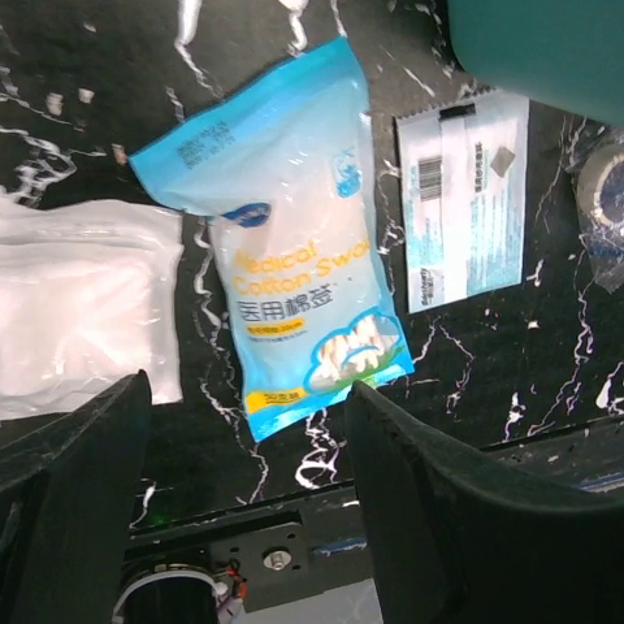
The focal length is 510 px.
1. Give the along-axis distance from the fingertip plane to the white pouch at (65, 289). (in centimetres)
6.2 cm
2. Compute the lateral displacement of the white pouch at (65, 289) from the center of the fingertips. (in centimetres)
7.5 cm left
